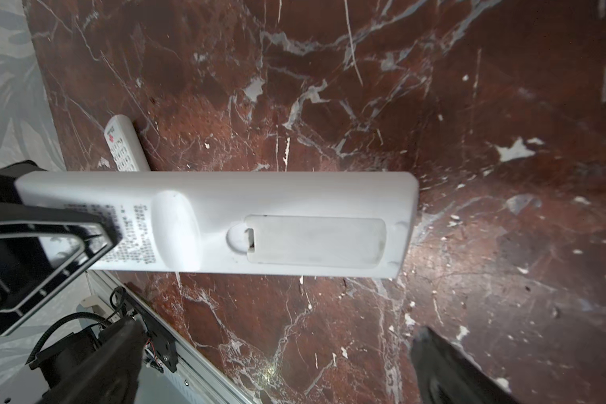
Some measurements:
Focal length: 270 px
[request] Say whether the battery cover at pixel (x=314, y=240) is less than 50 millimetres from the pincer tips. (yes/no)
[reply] Yes
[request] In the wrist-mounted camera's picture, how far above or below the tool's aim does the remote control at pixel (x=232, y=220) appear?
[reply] 23 millimetres up
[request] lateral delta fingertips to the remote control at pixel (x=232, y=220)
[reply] 16 millimetres left
